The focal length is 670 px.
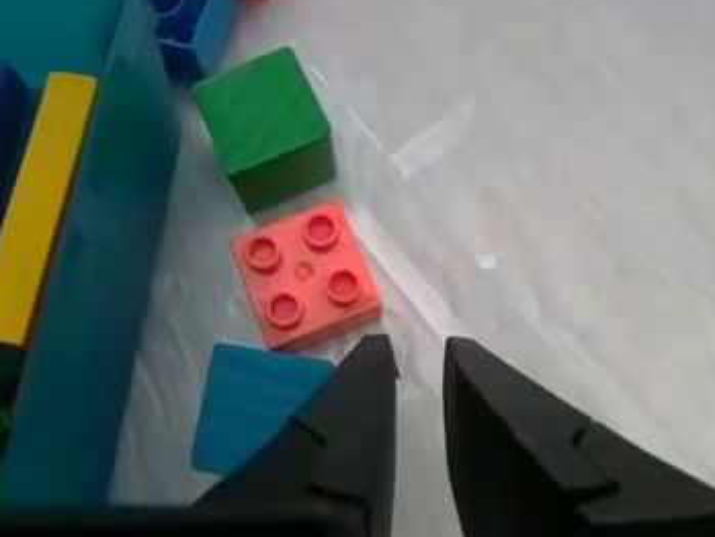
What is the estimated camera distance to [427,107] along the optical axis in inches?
8.39

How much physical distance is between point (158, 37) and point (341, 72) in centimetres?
5.8

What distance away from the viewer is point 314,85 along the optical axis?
216mm

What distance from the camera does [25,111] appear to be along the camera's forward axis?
0.209 m

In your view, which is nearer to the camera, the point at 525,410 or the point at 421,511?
the point at 525,410

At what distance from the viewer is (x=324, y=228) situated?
18.2 cm

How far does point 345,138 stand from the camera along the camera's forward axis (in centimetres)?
21.1

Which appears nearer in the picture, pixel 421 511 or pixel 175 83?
pixel 421 511

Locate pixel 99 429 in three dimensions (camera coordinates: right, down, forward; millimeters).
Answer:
(-65, 41, 167)

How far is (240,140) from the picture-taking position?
0.177 metres

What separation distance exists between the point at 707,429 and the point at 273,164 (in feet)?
0.459

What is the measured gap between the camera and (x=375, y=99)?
0.214 metres

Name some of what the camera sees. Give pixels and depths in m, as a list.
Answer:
- orange-red cube (302, 277): 0.179 m

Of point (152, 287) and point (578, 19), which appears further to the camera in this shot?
point (578, 19)

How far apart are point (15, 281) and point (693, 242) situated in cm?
19.1

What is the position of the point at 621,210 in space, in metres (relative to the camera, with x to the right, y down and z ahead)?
(0.080, -0.018, 0.203)

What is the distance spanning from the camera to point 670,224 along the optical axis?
0.202 m

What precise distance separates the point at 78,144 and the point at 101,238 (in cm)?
4.1
